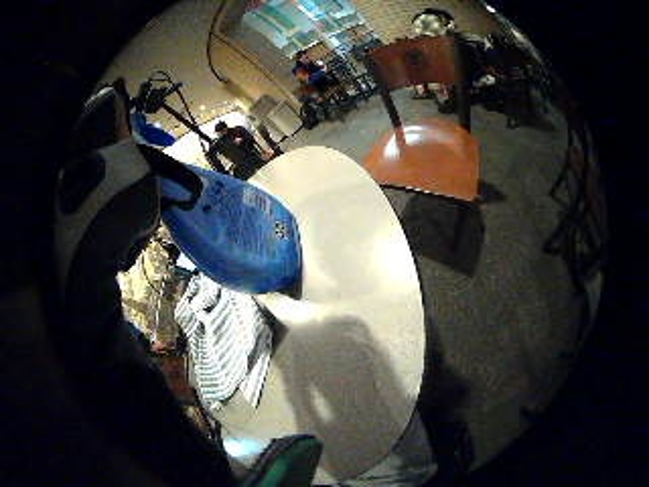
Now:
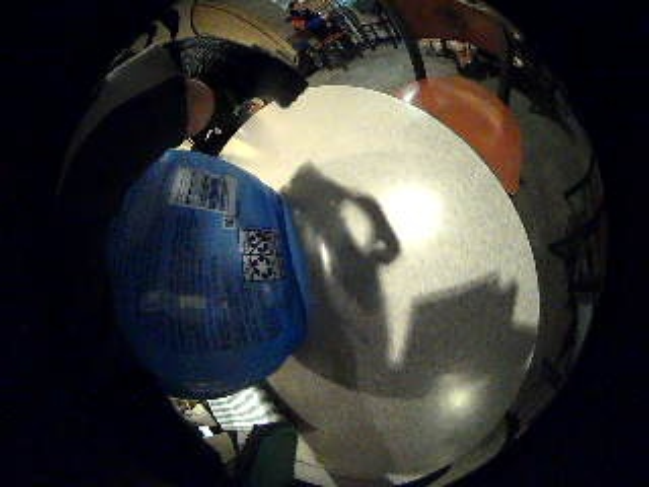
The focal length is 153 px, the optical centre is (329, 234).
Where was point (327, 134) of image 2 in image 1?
[310, 171]
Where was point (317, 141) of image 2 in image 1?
[305, 174]
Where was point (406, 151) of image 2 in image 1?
[337, 171]
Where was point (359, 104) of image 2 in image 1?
[325, 155]
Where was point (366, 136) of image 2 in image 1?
[324, 169]
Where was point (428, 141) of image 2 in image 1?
[346, 165]
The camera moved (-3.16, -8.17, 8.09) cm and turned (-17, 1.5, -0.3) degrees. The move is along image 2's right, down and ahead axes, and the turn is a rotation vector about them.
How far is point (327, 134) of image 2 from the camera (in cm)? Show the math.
Match in image 1: (310, 171)
Lens distortion: too large to triangulate
Depth by eye ≈ 9.6 cm
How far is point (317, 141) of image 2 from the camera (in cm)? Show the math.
Match in image 1: (305, 174)
Lens distortion: too large to triangulate
Depth by eye ≈ 10.1 cm
